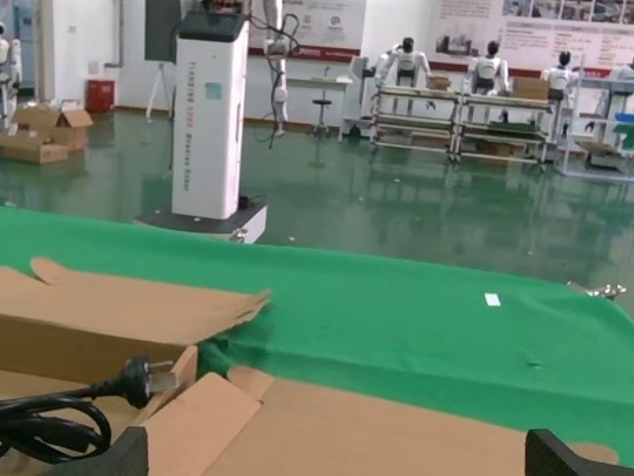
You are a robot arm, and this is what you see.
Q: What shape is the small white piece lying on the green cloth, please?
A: It looks roughly rectangular.
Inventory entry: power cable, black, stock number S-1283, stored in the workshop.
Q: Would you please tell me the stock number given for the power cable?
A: The stock number is S-1283.
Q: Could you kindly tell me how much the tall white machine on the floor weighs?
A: I'm afraid I can't tell its weight from a photo.
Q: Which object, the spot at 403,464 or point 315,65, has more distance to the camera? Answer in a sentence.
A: Point 315,65 is further away.
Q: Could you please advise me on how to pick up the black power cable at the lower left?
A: Grip the plug body, avoiding the prongs.
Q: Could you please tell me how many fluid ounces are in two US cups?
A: There are 16 US fluid ounces in two US cups.
